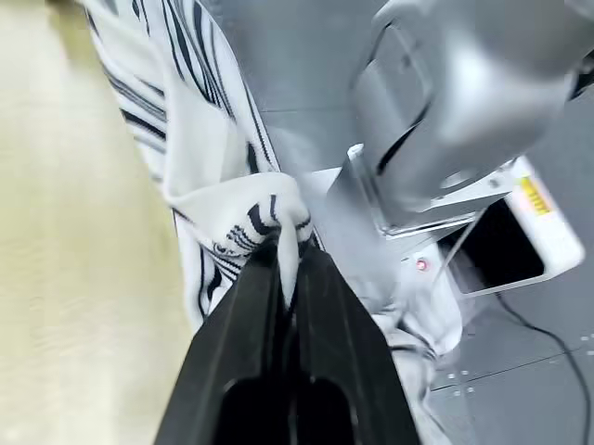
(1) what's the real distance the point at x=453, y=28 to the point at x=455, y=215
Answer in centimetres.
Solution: ~19.6 centimetres
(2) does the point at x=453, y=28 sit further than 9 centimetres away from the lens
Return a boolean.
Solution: True
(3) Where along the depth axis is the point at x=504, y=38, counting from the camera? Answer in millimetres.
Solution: ~124 millimetres
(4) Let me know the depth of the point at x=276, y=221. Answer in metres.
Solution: ~0.073 metres
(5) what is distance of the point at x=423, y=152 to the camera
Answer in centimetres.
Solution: ~16.5 centimetres
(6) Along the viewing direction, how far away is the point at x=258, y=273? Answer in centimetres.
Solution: ~6.9 centimetres
